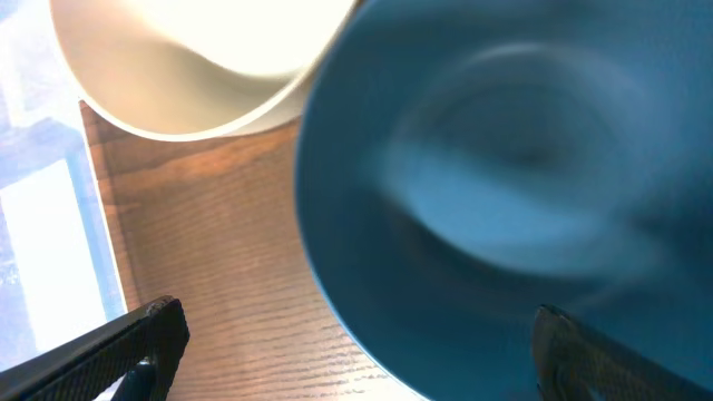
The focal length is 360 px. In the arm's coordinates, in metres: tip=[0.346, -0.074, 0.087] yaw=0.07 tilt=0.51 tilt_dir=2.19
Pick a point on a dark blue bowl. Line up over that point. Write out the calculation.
Dark blue bowl: pixel (506, 155)
Going straight down, the gripper lands at: (396, 278)
Gap right in the image: about 0.048 m
Gap up in the image: about 0.056 m
Image right, in the arm's axes = (cos(yaw), sin(yaw)) = (cos(0.07), sin(0.07)) = (0.998, 0.070)
Image up, in the arm's axes = (-sin(yaw), cos(yaw)) = (-0.070, 0.998)
Move = gap right * image right + gap up * image up = 0.048 * (0.998, 0.070) + 0.056 * (-0.070, 0.998) = (0.044, 0.059) m
New position = tip + move = (0.346, -0.074) + (0.044, 0.059) = (0.390, -0.015) m
Distance to move = sqrt(0.044^2 + 0.059^2) = 0.074 m
Lined up before the move (within 0.02 m)? 0.074 >= 0.02, so no
